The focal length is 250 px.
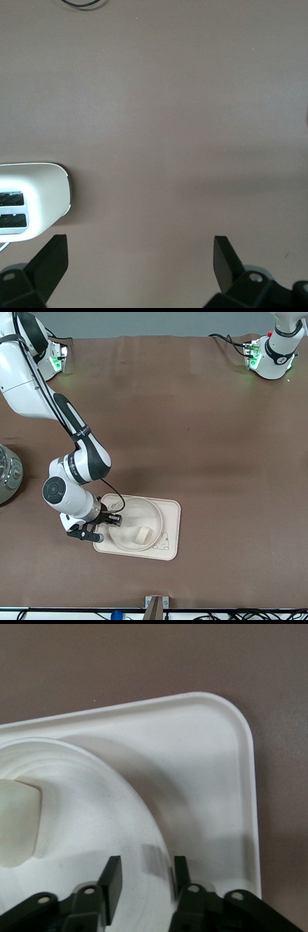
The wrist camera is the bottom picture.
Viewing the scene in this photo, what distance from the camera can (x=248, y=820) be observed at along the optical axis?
0.478ft

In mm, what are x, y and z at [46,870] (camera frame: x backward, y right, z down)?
(-196, -84, 72)

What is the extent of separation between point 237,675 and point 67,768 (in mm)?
129

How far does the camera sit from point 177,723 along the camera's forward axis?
156 millimetres

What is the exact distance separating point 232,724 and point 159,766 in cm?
5.1

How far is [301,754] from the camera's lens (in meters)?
0.139

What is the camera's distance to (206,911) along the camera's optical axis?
0.100m

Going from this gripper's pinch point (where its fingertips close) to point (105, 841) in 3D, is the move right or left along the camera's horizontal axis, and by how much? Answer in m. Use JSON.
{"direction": "left", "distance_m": 0.029}

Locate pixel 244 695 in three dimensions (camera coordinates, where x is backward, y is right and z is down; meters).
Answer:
(-0.148, 0.055, -0.050)

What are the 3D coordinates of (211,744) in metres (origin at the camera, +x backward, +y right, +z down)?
(-0.149, 0.035, -0.020)

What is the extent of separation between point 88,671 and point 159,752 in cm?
8.3

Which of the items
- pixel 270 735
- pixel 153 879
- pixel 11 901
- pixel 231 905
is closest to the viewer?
pixel 231 905

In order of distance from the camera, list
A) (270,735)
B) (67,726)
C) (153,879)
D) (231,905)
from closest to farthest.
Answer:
(231,905) → (270,735) → (153,879) → (67,726)

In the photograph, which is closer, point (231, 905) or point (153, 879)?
point (231, 905)

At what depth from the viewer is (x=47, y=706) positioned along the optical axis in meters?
0.197

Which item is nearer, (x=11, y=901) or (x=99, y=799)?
(x=99, y=799)

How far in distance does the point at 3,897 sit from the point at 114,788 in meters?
0.146

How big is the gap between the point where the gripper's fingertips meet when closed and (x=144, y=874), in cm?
0.6

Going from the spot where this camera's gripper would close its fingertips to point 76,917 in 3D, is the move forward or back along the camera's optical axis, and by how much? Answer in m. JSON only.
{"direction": "back", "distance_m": 0.072}

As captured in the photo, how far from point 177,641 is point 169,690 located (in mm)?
31

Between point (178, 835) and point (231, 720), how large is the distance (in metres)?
0.079

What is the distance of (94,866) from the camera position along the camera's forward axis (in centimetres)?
18.0

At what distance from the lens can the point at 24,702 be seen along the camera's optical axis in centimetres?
20.4

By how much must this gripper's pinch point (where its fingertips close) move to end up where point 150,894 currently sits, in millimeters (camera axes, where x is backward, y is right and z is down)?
(-3, 2, 18)

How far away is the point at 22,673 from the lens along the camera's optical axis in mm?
204

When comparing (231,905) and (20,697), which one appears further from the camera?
(20,697)

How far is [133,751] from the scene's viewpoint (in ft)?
0.550
